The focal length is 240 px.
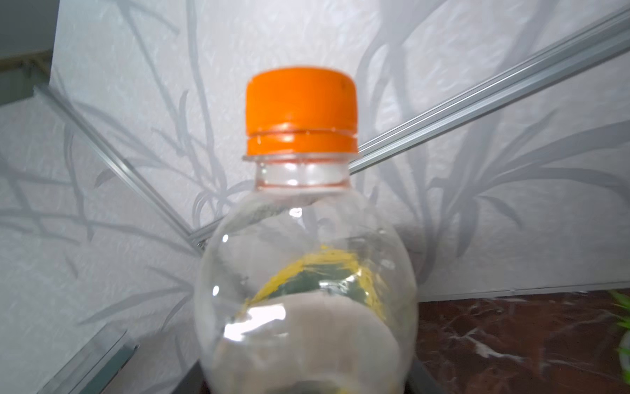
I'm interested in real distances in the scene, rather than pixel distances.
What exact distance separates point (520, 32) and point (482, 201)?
0.779ft

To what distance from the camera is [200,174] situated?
2.078 ft

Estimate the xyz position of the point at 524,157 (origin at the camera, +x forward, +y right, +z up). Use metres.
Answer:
(0.372, 0.314, 0.055)

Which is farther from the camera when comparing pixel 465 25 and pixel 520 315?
pixel 520 315

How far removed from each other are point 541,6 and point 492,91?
0.085 meters

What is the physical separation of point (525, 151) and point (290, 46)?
39.0cm

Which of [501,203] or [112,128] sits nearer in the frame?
[501,203]

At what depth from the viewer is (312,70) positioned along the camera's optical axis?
66mm

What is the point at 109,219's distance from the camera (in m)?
0.659

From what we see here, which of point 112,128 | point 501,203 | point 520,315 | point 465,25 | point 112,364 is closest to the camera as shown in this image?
point 465,25

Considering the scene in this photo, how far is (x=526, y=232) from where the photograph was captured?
0.433m

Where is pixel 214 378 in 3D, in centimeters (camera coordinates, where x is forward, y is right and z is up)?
(5.8, -2.6, -4.3)

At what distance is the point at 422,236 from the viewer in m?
0.512

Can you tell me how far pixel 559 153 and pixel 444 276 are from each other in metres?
0.303

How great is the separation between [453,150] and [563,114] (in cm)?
12.7

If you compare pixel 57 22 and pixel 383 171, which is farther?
pixel 57 22

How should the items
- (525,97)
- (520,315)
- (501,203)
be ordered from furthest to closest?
(520,315) > (501,203) > (525,97)

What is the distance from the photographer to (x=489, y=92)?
0.327m

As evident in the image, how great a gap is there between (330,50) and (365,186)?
0.786 ft

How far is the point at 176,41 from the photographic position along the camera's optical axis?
440 mm

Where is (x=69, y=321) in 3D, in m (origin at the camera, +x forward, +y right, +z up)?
(0.545, -0.602, -0.284)

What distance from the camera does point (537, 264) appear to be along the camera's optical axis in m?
0.457

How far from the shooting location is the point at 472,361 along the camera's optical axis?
1.431 feet
